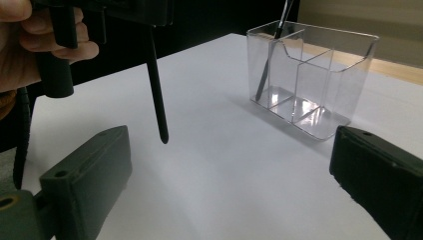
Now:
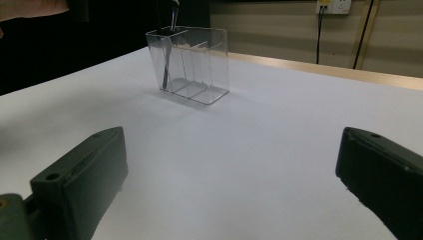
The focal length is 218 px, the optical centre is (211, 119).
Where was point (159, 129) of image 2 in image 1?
[252, 168]
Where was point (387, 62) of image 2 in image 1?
out of view
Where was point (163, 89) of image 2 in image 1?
[254, 101]
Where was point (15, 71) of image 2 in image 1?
[104, 50]
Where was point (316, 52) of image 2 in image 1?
out of view
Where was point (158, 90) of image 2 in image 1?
[248, 101]
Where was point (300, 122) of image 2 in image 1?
out of view
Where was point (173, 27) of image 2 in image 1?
[282, 22]
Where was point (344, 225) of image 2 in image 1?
out of view
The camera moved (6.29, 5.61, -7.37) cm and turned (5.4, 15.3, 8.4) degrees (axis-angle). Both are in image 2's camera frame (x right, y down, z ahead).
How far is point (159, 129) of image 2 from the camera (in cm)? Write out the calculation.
In image 1: (252, 168)
Lens distortion: small
Without the rotation = (252, 168) rotated by (-5.4, -15.3, -8.4) degrees = (202, 187)
Shift in y = 187 - 129 = 58 px
Pixels from centre = 187 - 119 = 68 px
Depth = (focal length * move down - pixels from centre * move ahead) / shift = (218 * 5.61 - 68 * (-7.37)) / 58 = (1222.98 - (-501.16)) / 58 = 1724.14 / 58 = 29.7 cm
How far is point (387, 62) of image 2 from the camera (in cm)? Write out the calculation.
In image 1: out of view, so can't triangulate
Estimated depth: about 120.3 cm
